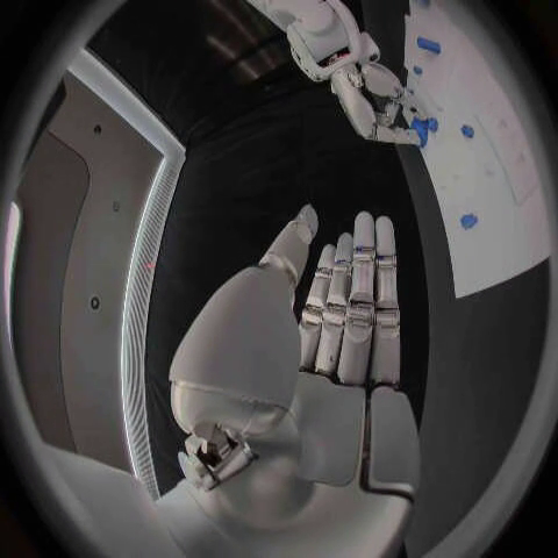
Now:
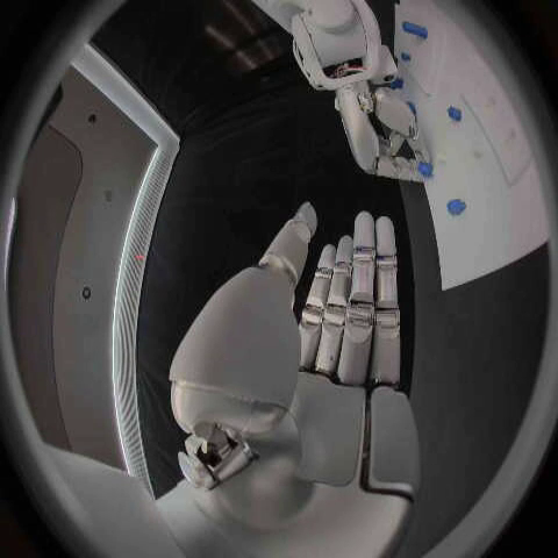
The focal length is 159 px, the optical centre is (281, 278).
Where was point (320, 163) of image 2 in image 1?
[326, 170]
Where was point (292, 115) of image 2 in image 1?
[297, 123]
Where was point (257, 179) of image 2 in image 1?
[264, 188]
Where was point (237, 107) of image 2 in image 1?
[242, 116]
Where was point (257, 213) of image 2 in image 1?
[265, 222]
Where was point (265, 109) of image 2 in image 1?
[270, 118]
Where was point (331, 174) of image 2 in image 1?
[338, 182]
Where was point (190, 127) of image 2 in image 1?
[195, 137]
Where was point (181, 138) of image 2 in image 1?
[187, 149]
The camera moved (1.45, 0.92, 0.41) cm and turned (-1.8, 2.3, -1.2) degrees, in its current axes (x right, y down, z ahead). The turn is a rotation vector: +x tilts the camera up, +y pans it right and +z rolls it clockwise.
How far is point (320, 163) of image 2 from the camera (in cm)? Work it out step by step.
In image 1: (326, 170)
Lens distortion: too large to triangulate
Depth ≈ 69.7 cm
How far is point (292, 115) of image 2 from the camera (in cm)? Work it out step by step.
In image 1: (297, 123)
Lens distortion: small
Without the rotation = (297, 123) rotated by (1.8, -2.3, 1.2) degrees = (294, 114)
Disparity in x = 294 - 292 = 2 px, too small to triangulate
Depth ≈ 86.0 cm
